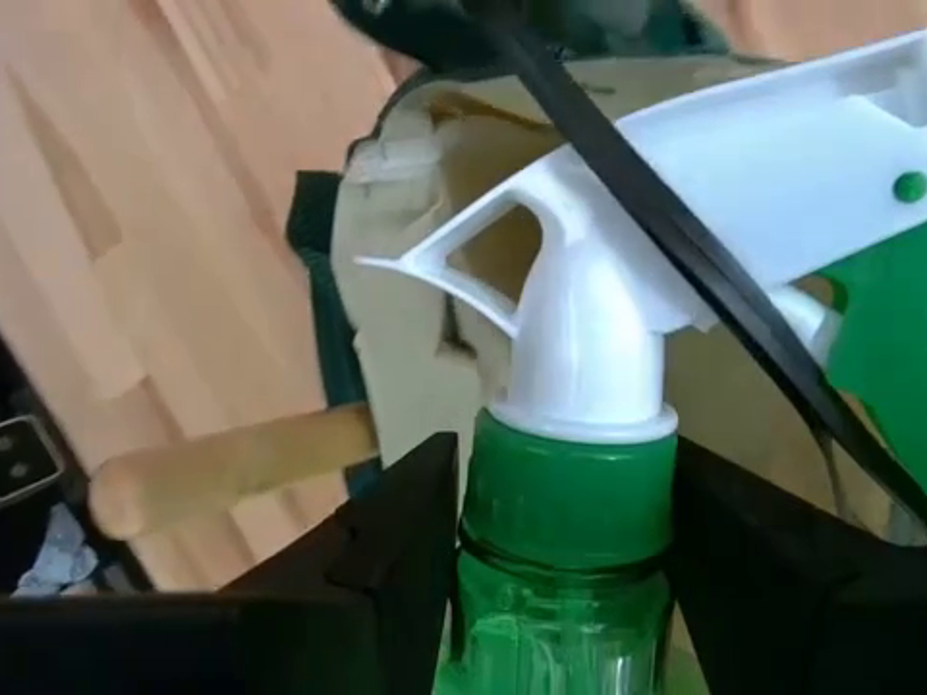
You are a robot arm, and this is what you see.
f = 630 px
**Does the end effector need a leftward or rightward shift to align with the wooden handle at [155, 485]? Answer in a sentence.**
In the photo, the wooden handle at [155, 485] is found to the left of the gripper.

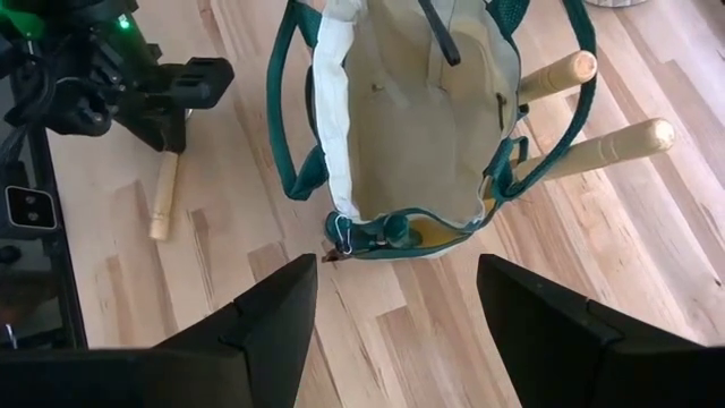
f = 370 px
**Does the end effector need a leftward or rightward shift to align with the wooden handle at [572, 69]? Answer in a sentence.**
In the photo, the wooden handle at [572, 69] is found to the right of the gripper.

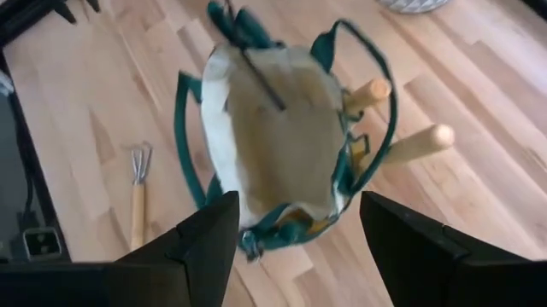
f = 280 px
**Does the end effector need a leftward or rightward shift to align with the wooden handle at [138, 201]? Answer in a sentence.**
In the photo, the wooden handle at [138, 201] is found to the left of the gripper.

